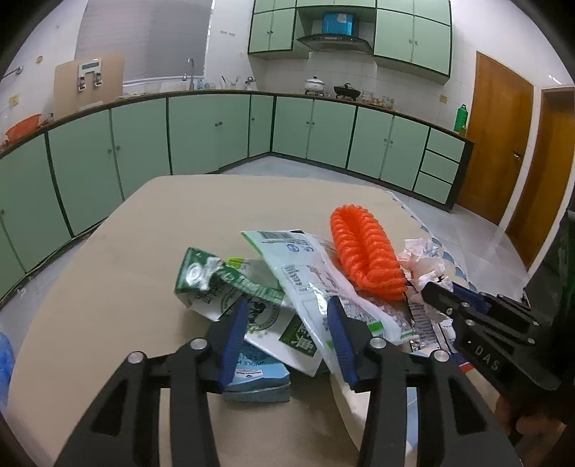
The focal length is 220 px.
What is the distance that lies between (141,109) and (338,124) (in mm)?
1734

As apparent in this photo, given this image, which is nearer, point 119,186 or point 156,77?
point 119,186

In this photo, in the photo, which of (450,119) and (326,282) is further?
(450,119)

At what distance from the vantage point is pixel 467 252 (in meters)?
1.21

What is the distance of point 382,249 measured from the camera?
17.6cm

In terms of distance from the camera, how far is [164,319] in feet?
0.54

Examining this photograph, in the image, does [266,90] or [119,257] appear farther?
[266,90]

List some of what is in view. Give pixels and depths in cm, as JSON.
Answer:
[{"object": "green carton", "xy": [212, 280], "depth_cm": 13.7}, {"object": "table", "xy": [108, 287], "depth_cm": 17.5}, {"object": "white-and-green plastic bag", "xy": [316, 280], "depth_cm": 14.6}]

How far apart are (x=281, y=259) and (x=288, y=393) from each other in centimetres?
9.3

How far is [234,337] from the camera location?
0.09 metres

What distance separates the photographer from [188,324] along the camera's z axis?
164 millimetres

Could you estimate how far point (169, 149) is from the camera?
1.30 metres

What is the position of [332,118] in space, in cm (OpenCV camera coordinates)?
(44.2, -125.2, 188.3)

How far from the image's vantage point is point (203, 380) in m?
0.06

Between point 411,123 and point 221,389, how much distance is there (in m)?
2.18

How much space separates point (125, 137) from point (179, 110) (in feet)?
1.46

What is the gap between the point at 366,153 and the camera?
6.280 ft

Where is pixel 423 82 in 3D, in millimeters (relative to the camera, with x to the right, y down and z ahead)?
(1472, -1770, 1547)
